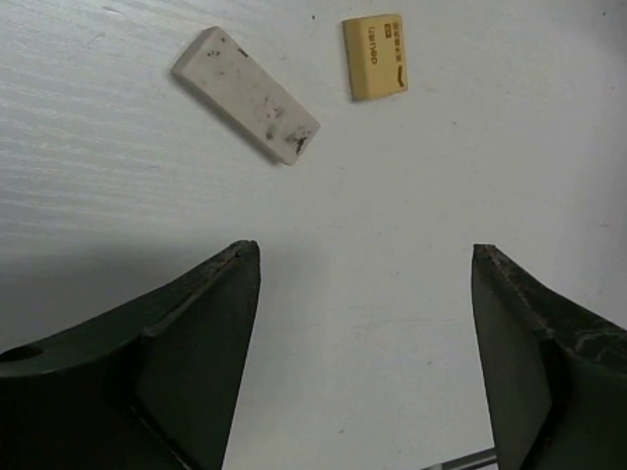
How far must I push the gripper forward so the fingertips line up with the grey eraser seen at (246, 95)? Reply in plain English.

About 6.7cm along the axis.

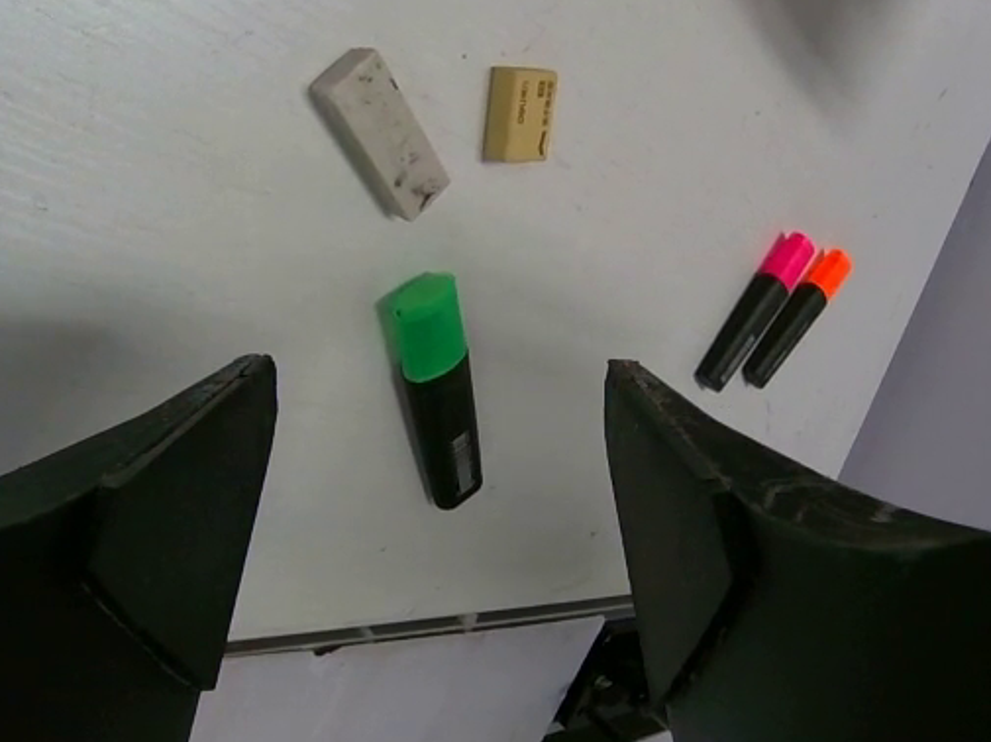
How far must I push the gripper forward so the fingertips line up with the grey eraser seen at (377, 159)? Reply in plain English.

About 9.7cm along the axis.

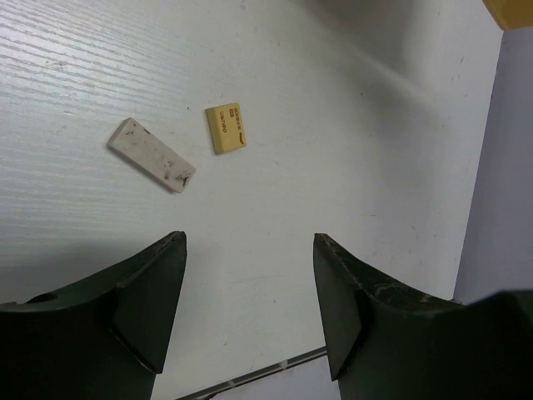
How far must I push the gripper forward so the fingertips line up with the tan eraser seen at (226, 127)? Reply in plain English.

About 10.7cm along the axis.

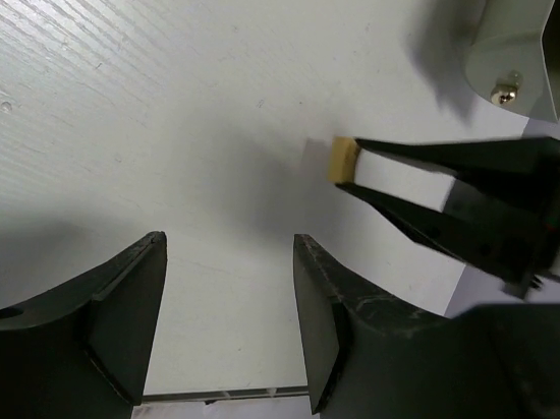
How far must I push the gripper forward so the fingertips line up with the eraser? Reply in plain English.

About 11.4cm along the axis.

